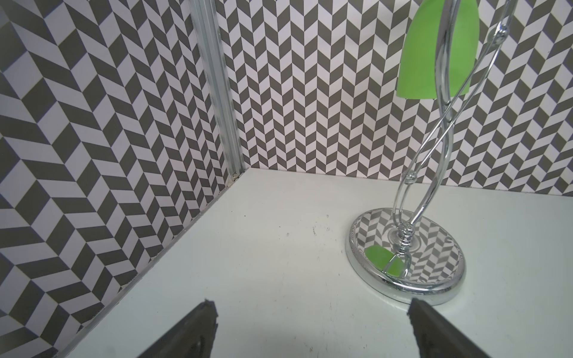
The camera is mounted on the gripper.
viewer distance to the surface at x=484, y=319	0.218 m
lens-to-surface at x=378, y=36 distance	0.356 m
measured depth of the surface at x=187, y=138	0.392 m
depth at the surface at x=308, y=92	0.423 m
lens-to-surface at x=269, y=11 distance	0.369 m
depth at the surface at x=90, y=166	0.246 m
